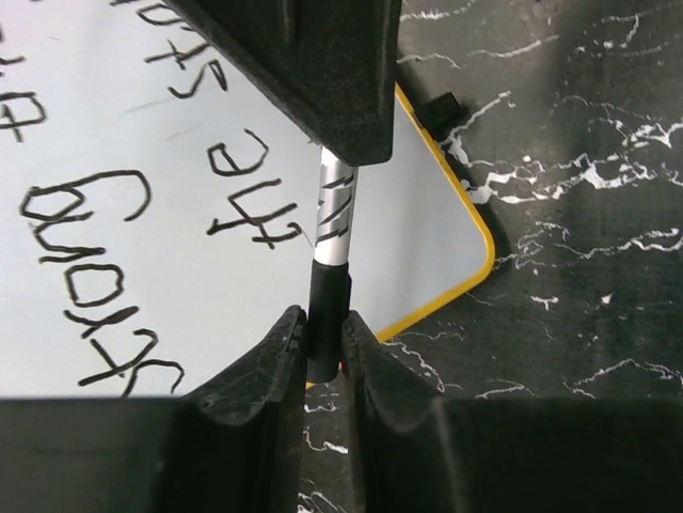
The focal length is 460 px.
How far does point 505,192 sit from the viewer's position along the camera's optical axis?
0.301 metres

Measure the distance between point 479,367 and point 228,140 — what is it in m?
0.229

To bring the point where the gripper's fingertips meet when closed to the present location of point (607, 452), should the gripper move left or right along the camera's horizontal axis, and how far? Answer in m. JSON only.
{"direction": "right", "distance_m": 0.024}

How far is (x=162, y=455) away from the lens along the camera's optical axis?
0.031 m

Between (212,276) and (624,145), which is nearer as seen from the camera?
(212,276)

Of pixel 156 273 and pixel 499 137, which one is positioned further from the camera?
pixel 499 137

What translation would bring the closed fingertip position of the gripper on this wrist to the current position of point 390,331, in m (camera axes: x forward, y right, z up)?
(0.108, 0.033, -0.023)

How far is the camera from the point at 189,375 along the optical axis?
8.82 inches

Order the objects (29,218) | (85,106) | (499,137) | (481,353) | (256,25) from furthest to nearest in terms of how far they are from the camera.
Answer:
(481,353) → (499,137) → (85,106) → (29,218) → (256,25)

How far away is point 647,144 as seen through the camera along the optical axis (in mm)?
256

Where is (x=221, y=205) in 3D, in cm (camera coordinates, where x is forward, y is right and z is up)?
(25.1, -6.6, 2.8)

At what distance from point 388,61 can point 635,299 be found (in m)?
0.244

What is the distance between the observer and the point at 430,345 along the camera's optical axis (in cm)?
34.9

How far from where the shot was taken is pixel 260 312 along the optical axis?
24.1cm

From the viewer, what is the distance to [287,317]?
125mm

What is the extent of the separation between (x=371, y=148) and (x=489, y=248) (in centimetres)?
19.6

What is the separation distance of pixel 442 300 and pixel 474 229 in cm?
5.2

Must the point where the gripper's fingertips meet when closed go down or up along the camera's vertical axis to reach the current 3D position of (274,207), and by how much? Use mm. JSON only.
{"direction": "up", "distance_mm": 46}

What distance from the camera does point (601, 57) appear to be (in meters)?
0.261

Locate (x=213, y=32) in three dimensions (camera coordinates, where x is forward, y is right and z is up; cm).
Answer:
(8.8, -2.5, 4.3)

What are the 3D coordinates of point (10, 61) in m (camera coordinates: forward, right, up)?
(0.242, -0.178, 0.105)

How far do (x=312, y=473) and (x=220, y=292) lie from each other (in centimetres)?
27.9

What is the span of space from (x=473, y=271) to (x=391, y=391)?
0.705 ft

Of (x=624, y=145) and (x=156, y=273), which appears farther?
(x=624, y=145)

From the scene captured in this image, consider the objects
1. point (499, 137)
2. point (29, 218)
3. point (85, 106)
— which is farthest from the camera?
point (499, 137)

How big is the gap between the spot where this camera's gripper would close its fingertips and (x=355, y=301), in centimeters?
10.8

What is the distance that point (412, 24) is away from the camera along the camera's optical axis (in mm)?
315
